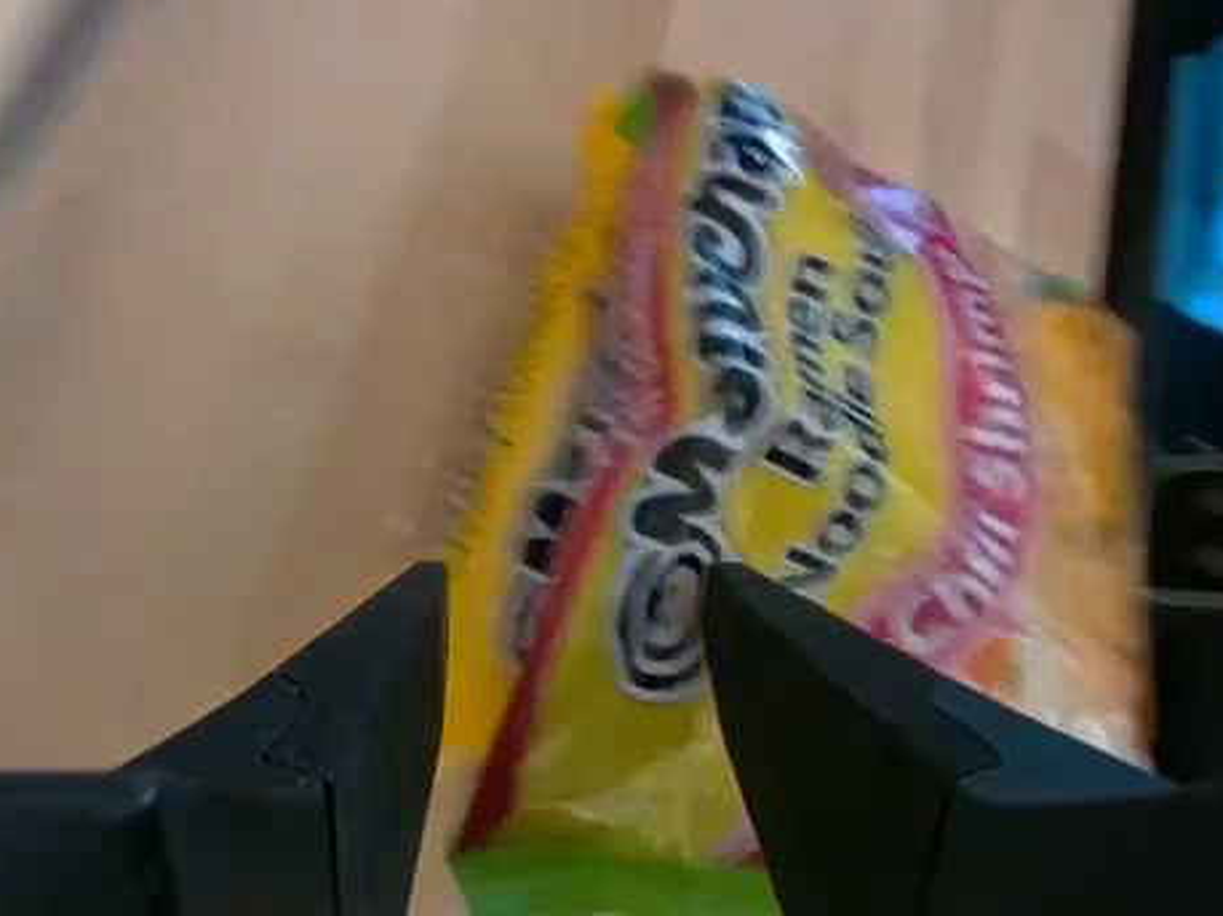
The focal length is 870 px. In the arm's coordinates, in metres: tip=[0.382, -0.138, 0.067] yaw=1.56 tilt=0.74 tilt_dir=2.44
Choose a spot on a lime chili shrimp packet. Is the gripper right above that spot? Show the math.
Lime chili shrimp packet: at (810, 399)
Where the gripper would land: (544, 596)
Gap right in the picture ≈ 0.037 m
Gap up in the picture ≈ 0.027 m
Picture right, in the arm's axes = (cos(yaw), sin(yaw)) = (cos(1.56), sin(1.56)) = (0.011, 1.000)
Picture up, in the arm's axes = (-sin(yaw), cos(yaw)) = (-1.000, 0.011)
Move = gap right * picture right + gap up * picture up = 0.037 * (0.011, 1.000) + 0.027 * (-1.000, 0.011) = (-0.027, 0.037) m
New position = tip + move = (0.382, -0.138) + (-0.027, 0.037) = (0.355, -0.101) m
Length of the move = sqrt((-0.027)^2 + 0.037^2) = 0.046 m
Lined up (within 0.02 m)? 0.046 >= 0.02, so no
